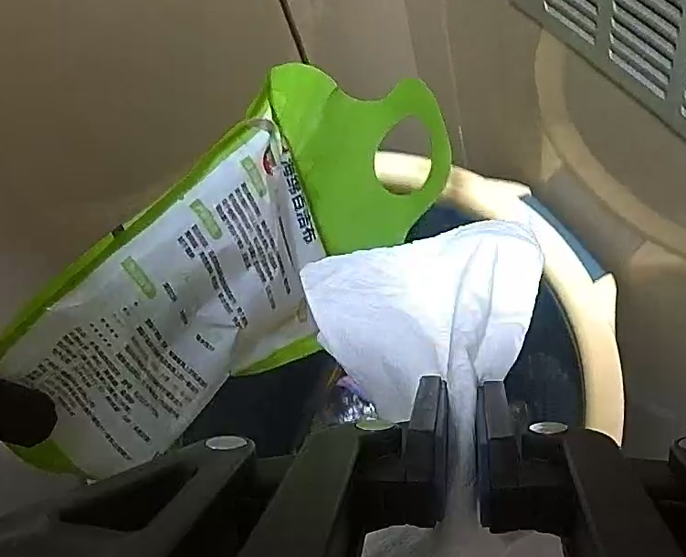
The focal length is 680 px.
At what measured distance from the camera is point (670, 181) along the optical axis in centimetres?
24.2

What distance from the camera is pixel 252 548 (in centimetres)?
6.8

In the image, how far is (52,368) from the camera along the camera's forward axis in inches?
8.30

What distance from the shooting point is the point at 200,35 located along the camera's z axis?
0.333 metres

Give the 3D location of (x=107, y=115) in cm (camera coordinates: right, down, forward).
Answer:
(-12.7, -8.3, 33.9)

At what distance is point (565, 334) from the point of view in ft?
1.047

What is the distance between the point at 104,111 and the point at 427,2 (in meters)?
0.182

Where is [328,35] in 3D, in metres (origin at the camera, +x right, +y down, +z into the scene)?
(-0.011, -0.139, 0.375)

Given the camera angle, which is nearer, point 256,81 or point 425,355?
point 425,355

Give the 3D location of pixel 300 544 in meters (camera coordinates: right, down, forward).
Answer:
(-0.005, 0.028, 0.068)

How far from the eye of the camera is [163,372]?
23.5cm

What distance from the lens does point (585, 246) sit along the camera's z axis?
13.44 inches

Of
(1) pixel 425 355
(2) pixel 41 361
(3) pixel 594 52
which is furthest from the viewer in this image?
(3) pixel 594 52

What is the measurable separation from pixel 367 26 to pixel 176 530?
14.30 inches

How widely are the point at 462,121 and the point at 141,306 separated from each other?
241mm

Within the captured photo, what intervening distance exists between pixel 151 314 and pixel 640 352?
0.847 feet

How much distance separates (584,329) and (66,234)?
0.957 feet

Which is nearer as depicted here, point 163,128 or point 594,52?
point 594,52

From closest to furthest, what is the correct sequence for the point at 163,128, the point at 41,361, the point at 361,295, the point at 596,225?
1. the point at 361,295
2. the point at 41,361
3. the point at 596,225
4. the point at 163,128

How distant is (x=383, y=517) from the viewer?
0.093 m

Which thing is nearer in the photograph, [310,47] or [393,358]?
[393,358]

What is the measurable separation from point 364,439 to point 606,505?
0.122ft

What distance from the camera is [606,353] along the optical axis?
0.977 ft
